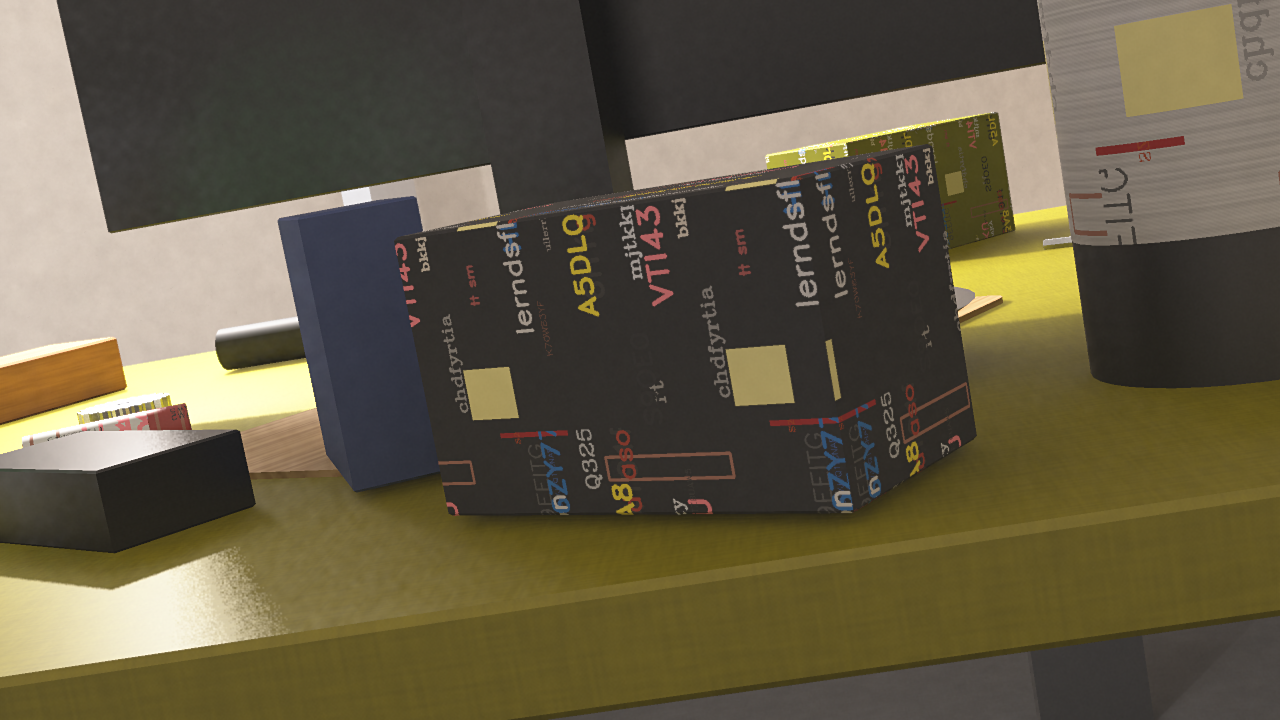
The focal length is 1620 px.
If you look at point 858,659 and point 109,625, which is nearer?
point 858,659

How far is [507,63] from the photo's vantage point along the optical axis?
70.5cm

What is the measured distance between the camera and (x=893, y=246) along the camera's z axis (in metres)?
0.380

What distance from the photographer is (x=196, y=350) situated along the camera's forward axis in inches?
159.50

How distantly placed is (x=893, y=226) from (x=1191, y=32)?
0.104 m

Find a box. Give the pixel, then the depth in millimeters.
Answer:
(695,344), 373 millimeters

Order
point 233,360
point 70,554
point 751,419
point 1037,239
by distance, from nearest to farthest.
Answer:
point 751,419
point 70,554
point 1037,239
point 233,360

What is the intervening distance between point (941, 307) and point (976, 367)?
0.132 meters

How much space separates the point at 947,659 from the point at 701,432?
77 millimetres

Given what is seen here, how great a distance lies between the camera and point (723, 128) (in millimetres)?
4886

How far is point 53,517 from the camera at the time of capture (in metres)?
0.496

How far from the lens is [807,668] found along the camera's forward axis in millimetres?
342

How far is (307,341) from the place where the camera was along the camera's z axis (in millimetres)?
539

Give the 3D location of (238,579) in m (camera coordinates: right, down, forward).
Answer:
(-0.102, 0.056, 0.414)

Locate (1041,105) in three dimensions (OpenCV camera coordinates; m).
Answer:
(1.383, -0.877, 5.590)

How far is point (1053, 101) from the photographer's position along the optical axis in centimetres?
46.3

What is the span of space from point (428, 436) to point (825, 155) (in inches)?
16.97

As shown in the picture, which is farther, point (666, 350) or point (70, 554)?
point (70, 554)
